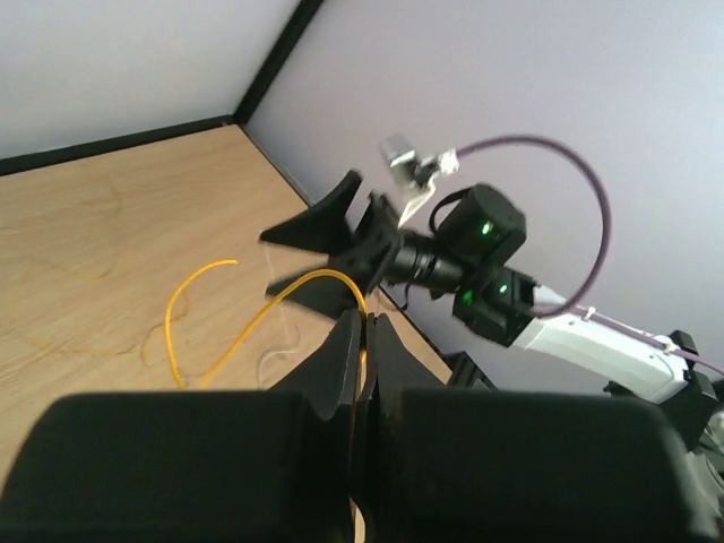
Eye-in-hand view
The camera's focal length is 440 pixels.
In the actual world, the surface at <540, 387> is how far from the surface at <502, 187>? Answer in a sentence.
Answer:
The real-world distance between the surface at <540, 387> and the surface at <502, 187> is approximately 44.7 centimetres.
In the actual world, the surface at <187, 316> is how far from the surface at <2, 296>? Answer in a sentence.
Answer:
The real-world distance between the surface at <187, 316> and the surface at <2, 296> is approximately 21.4 centimetres.
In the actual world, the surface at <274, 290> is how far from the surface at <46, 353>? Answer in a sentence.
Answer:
The real-world distance between the surface at <274, 290> and the surface at <46, 353> is approximately 32.1 centimetres.
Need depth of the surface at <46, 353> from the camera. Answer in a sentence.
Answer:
The surface at <46, 353> sits 50.8 centimetres from the camera.
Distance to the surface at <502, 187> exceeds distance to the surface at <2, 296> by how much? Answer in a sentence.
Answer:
The camera's distance to the surface at <502, 187> is greater than its distance to the surface at <2, 296> by 30.3 centimetres.
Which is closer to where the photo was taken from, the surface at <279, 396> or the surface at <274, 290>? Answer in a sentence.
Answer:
In the depth comparison of the surface at <279, 396> and the surface at <274, 290>, the closer one is the surface at <279, 396>.
